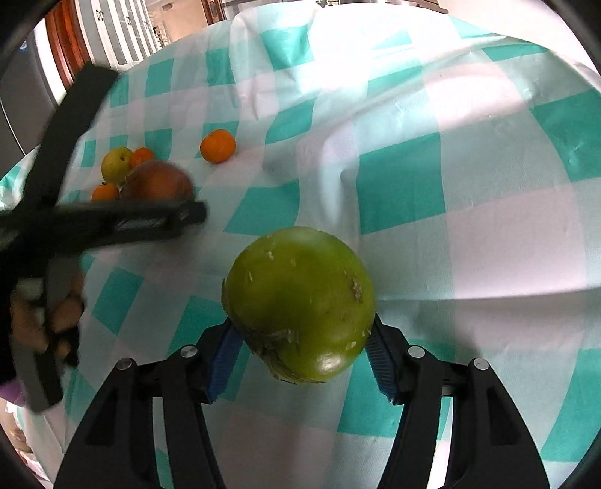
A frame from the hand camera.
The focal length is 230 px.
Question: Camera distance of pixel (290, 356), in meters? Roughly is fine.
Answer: It's 0.07 m away.

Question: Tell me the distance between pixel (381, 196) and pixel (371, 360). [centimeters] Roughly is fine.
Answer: Just about 8 cm.

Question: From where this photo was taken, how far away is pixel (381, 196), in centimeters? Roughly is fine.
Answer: Estimated at 11 cm.

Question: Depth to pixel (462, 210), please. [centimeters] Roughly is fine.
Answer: Roughly 7 cm.

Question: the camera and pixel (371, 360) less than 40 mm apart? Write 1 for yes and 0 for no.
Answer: 0

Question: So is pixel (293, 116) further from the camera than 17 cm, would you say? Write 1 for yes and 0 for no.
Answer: 1

